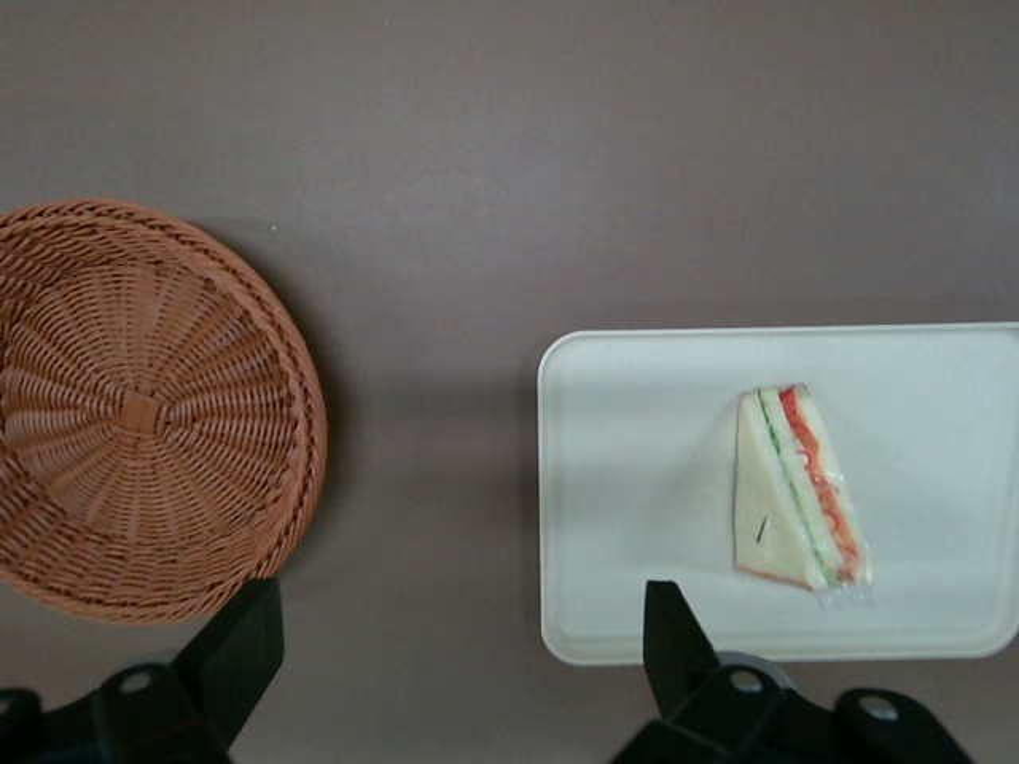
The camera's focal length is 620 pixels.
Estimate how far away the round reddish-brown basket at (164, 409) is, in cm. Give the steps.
True size ≈ 28.0 cm
Edges: (163, 215), (163, 621)
Apparent size = 621 - 215 = 406 px
Depth = focal length * true size / apparent size = 620 * 28.0 / 406 = 42.8 cm
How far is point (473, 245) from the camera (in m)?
0.442
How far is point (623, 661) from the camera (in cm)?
49.6
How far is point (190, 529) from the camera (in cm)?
46.5
